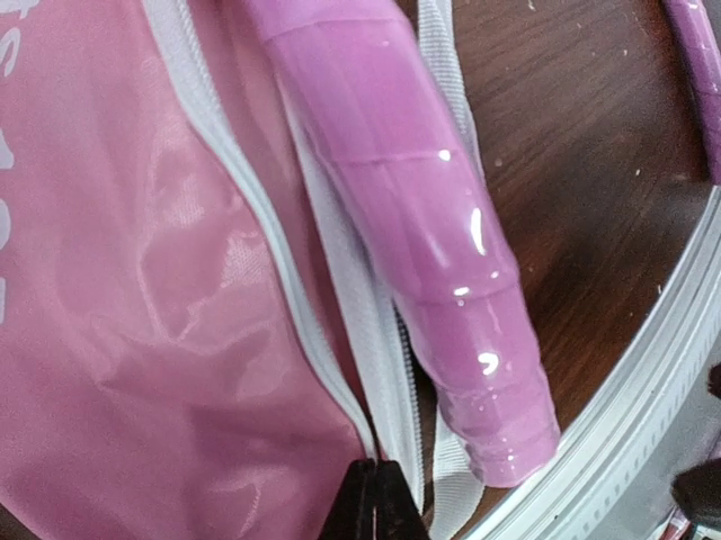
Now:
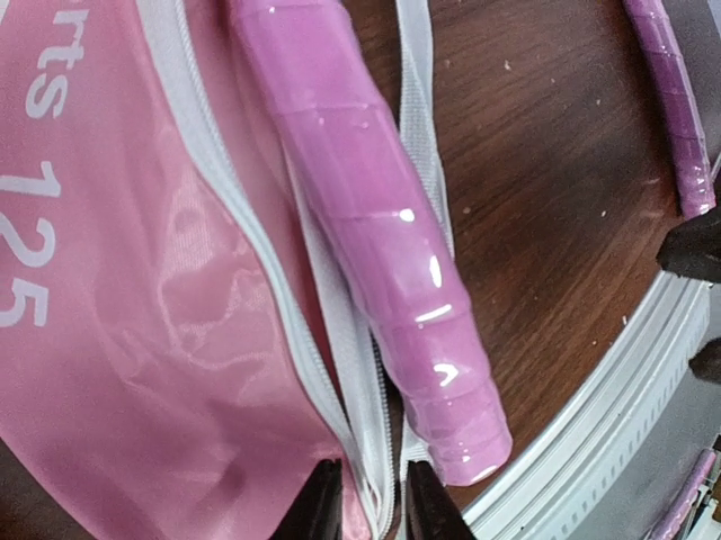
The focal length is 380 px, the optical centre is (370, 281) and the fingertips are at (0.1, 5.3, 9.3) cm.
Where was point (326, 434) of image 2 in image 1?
[342, 429]
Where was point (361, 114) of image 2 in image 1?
[377, 30]
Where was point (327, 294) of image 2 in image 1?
[340, 266]
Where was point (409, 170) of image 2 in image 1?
[440, 101]
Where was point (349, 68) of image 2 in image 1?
out of view
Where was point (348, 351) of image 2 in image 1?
[368, 335]
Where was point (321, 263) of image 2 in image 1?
[332, 229]
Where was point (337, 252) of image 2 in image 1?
[350, 208]
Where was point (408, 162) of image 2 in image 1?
[438, 93]
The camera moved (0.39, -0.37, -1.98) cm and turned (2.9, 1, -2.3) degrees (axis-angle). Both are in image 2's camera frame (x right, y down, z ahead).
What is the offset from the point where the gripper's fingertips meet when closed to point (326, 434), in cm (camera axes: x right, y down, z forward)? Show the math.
In image 1: (342, 429)
Lens distortion: too large to triangulate
Depth by eye ≈ 10.6 cm
Right of the camera ≈ -1.3 cm
Down from the camera ≈ 4.5 cm
From the fingertips = (right, down, depth) - fingertips = (-1.3, 4.5, 10.6) - (0.1, 5.3, 9.3) = (-1.4, -0.8, 1.3) cm
Is that point where the fingertips would close? maybe
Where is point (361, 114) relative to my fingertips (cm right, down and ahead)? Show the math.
In image 1: (377, 30)
Lens distortion: too large to triangulate
Depth by eye ≈ 7.6 cm
Right of the camera ≈ -0.2 cm
Down from the camera ≈ -3.6 cm
From the fingertips = (right, down, depth) - fingertips = (-0.2, -3.6, 7.6) - (0.1, 5.3, 9.3) = (-0.3, -8.9, -1.7) cm
Is that point where the fingertips would close? no
